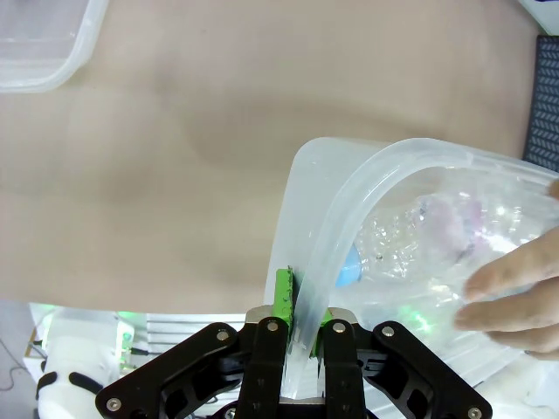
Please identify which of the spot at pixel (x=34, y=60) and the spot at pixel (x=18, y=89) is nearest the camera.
The spot at pixel (x=18, y=89).
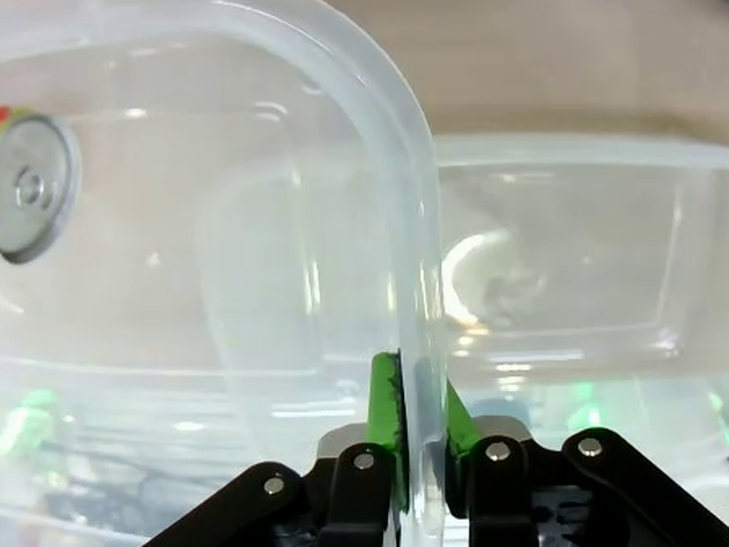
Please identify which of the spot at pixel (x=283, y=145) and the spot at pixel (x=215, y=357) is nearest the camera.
The spot at pixel (x=283, y=145).
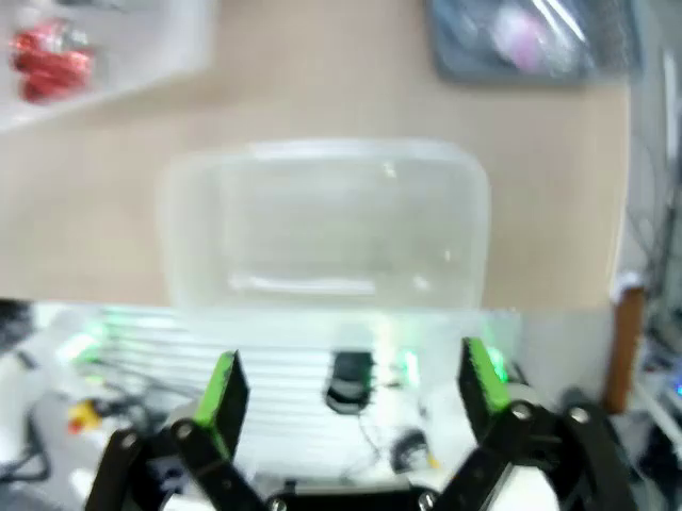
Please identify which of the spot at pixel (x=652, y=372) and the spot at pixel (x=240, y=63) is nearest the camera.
The spot at pixel (x=240, y=63).
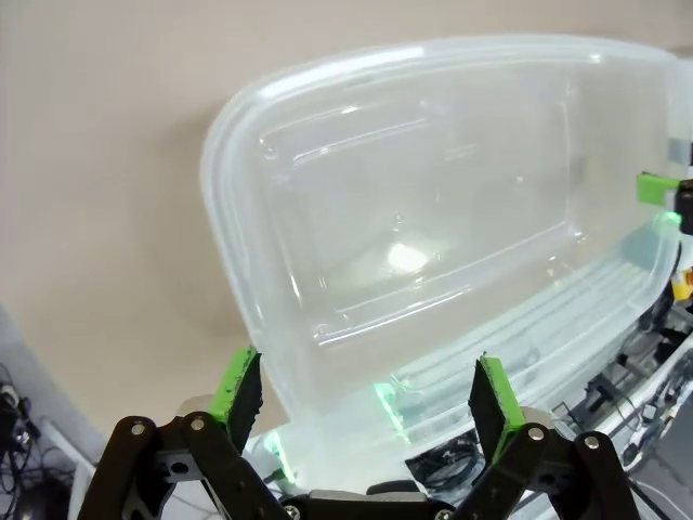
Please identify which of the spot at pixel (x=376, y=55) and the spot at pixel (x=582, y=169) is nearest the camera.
The spot at pixel (x=376, y=55).
